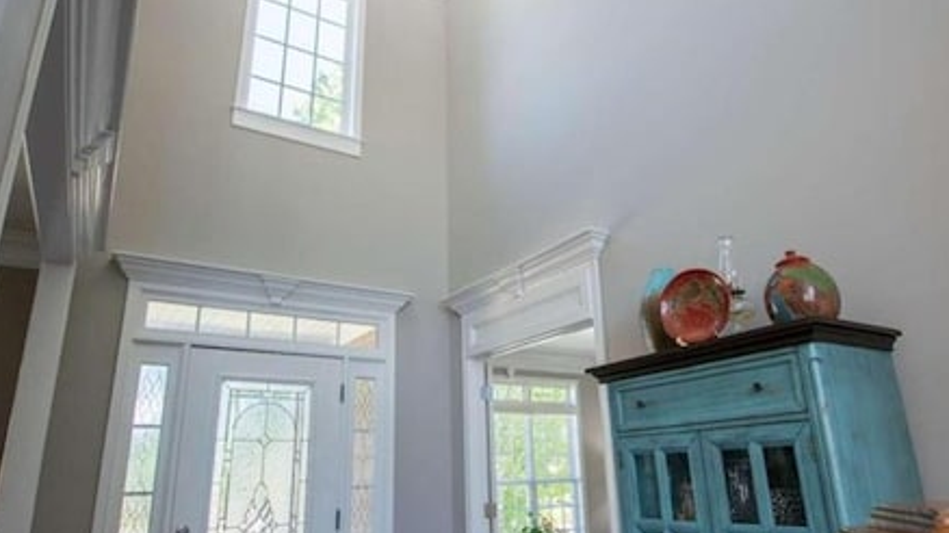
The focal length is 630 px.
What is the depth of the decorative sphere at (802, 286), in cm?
214.6
